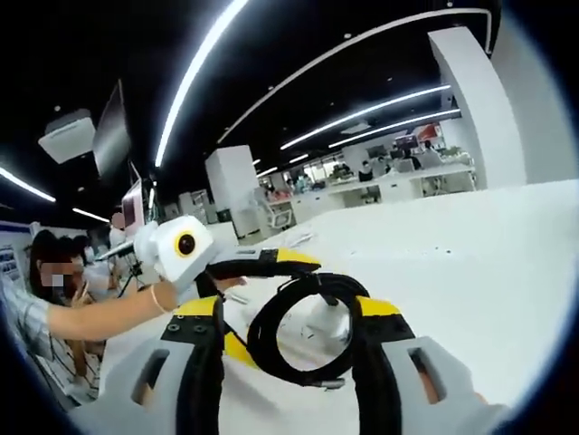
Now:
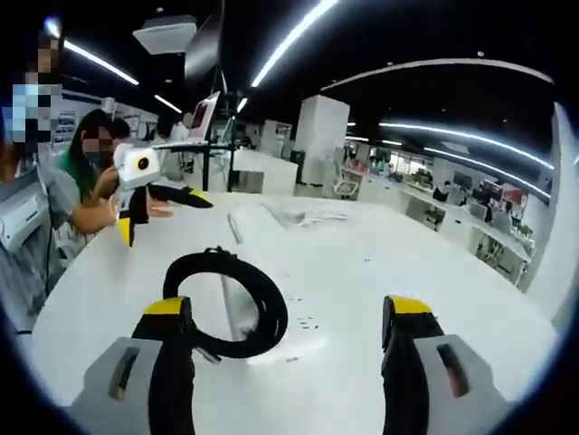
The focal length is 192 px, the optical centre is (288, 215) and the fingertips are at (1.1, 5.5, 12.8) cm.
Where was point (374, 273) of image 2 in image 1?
[368, 256]
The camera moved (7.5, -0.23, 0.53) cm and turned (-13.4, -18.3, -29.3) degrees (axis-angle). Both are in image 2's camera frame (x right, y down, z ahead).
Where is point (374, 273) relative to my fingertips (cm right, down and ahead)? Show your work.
In image 1: (368, 256)
Lens distortion: too large to triangulate
Depth by eye ≈ 33.6 cm
Right of the camera ≈ 16.9 cm
Down from the camera ≈ 11.4 cm
Offset = (right, down, depth) - fingertips = (16.9, 11.4, 33.6) - (1.1, 5.5, 12.8) = (15.8, 5.9, 20.8) cm
Between the fingers? no
